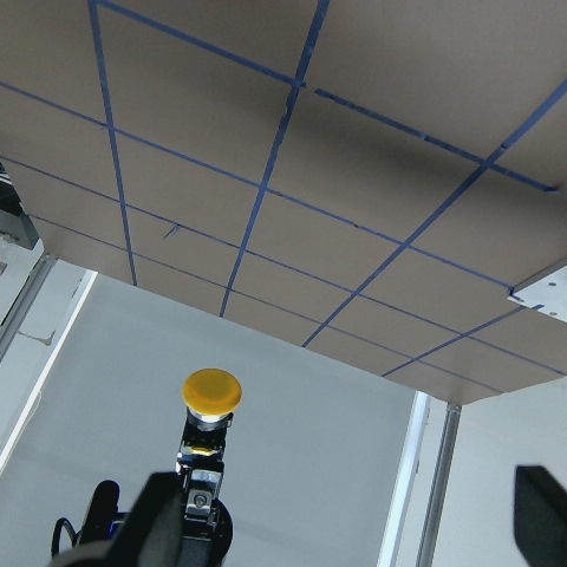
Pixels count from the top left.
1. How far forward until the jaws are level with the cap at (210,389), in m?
0.254 m.
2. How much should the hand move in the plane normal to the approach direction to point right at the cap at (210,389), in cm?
The alignment correction needed for the cap at (210,389) in the gripper's frame is 8.4 cm to the left and 4.6 cm down.
